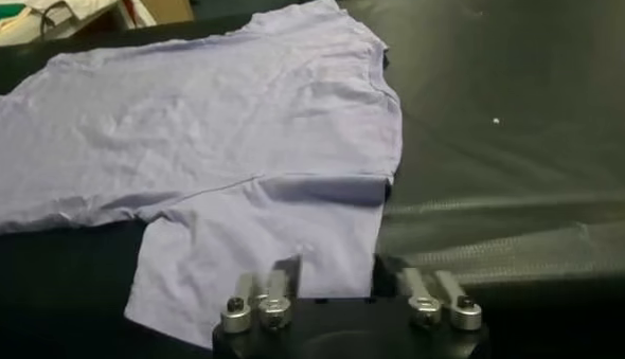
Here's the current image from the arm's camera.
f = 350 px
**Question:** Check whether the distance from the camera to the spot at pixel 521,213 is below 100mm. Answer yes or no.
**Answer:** No

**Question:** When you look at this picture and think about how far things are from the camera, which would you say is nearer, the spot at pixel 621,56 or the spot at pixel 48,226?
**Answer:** The spot at pixel 48,226

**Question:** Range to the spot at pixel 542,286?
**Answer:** 209mm

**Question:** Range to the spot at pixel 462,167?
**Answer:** 287mm

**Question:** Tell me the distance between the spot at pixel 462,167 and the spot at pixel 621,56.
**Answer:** 259mm

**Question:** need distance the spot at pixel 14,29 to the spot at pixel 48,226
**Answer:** 803mm

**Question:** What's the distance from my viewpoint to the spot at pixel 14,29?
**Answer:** 827mm

